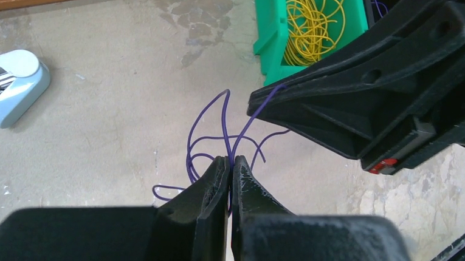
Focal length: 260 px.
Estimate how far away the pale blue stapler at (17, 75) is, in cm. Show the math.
Physical size ≈ 6.3 cm
Opposite edges: (17, 50), (17, 119)
Size in the image = 119 - 50 = 69 px
Depth = focal length · physical size / size in the image = 260 · 6.3 / 69 = 23.7 cm
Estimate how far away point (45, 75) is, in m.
0.24
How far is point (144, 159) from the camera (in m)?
0.27
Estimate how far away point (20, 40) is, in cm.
25.6
